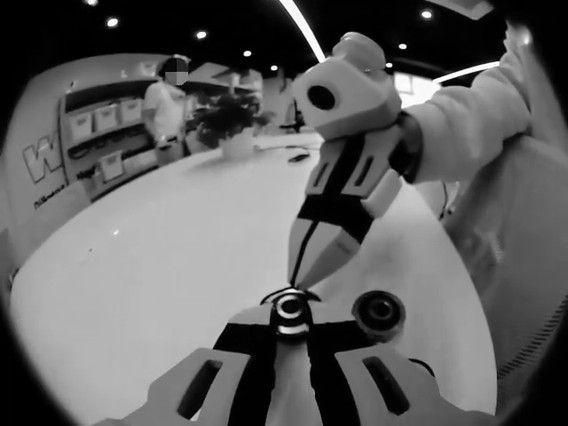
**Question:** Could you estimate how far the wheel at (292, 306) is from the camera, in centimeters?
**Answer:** 12.5

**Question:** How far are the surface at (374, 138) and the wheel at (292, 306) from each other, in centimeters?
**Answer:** 13.6

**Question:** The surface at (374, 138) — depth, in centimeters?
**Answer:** 12.0

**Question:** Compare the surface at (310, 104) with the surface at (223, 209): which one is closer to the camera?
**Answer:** surface at (310, 104)

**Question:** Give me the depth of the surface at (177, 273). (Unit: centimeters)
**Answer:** 17.9

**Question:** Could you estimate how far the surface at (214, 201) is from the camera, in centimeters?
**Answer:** 34.9

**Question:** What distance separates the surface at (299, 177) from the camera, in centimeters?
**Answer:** 43.8

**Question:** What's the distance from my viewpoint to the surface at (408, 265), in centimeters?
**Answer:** 16.6

